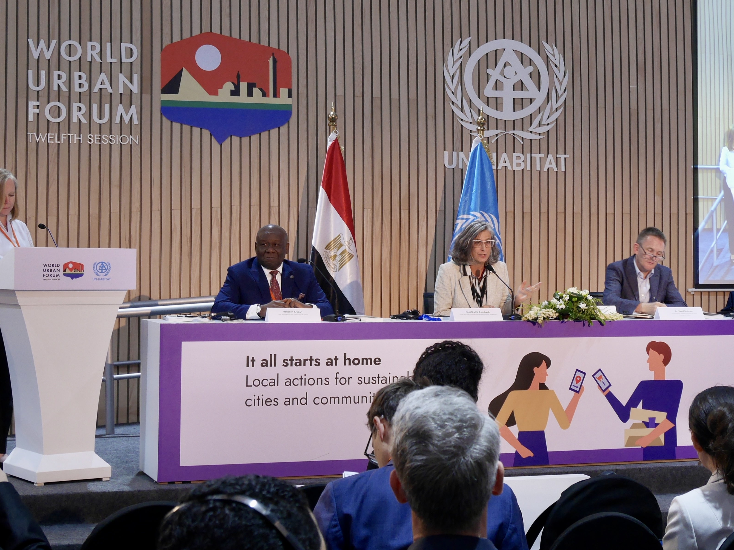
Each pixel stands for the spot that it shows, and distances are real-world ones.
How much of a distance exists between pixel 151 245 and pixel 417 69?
254cm

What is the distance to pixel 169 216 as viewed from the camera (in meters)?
5.81

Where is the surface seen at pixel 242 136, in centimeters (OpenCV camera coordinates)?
(-96, -107, 593)

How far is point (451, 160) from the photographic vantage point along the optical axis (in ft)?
20.5

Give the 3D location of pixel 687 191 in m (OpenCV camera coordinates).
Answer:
(2.78, -0.72, 6.50)

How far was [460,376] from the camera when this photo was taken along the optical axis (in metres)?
2.23

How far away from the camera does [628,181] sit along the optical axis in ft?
21.2

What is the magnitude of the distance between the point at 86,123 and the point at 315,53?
181 centimetres

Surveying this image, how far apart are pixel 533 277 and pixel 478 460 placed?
5.26 m

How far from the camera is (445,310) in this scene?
13.8 feet

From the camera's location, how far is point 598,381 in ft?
12.4

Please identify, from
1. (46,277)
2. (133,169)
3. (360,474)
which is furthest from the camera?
(133,169)

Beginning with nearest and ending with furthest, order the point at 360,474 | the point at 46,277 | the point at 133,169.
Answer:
the point at 360,474 < the point at 46,277 < the point at 133,169

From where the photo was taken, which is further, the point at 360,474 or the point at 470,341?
the point at 470,341

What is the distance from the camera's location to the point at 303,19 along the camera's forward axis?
6038mm

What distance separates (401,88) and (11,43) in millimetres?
2918

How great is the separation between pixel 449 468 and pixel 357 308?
446cm

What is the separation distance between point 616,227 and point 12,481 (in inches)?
194

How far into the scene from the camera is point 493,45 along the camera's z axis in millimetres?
6289

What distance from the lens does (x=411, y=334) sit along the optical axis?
3.66 m

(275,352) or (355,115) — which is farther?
(355,115)

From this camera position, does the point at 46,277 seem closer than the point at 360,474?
No

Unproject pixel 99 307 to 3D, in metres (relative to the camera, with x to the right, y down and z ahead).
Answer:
(-1.22, 0.15, 3.52)
